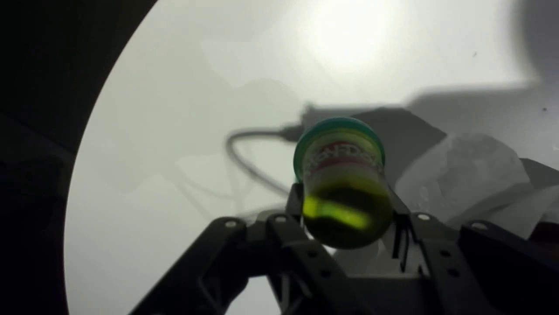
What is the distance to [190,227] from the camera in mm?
338

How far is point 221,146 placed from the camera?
30.5 centimetres

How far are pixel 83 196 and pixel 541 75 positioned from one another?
44.2 centimetres

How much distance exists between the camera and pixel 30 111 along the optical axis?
124.4cm

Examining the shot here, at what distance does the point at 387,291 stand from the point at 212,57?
0.823 ft

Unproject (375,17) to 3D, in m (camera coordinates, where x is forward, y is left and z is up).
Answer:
(0.247, -0.073, 0.109)

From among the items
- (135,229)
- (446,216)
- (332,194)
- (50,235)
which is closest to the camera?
(332,194)

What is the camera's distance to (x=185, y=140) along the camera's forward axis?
1.025 ft

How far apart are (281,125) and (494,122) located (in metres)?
0.167

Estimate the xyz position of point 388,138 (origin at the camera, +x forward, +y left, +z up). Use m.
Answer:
(0.267, -0.090, 0.018)

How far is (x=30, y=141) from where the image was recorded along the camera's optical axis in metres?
1.280

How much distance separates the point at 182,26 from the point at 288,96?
11.3 cm

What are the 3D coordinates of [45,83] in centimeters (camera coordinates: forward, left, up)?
(119.6, 87.9, 28.2)

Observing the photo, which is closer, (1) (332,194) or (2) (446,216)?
(1) (332,194)

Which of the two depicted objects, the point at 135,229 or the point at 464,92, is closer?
the point at 464,92

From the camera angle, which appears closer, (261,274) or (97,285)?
(261,274)

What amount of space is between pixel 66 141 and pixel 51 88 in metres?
0.200

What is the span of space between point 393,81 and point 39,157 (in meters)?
1.466

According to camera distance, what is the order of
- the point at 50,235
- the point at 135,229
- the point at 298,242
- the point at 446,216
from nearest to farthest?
the point at 298,242 → the point at 446,216 → the point at 135,229 → the point at 50,235

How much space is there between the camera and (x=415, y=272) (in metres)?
0.108

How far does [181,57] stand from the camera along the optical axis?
0.959ft

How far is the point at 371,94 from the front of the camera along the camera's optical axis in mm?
262

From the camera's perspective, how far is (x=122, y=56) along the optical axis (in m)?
0.307
